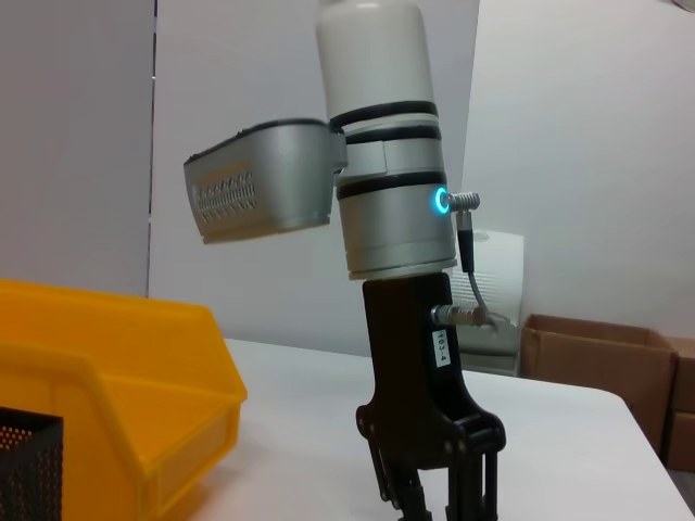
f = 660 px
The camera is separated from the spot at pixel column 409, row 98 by 0.33 meters.
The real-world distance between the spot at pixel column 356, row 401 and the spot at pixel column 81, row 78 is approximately 0.44 meters.
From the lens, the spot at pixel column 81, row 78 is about 0.70 meters away.
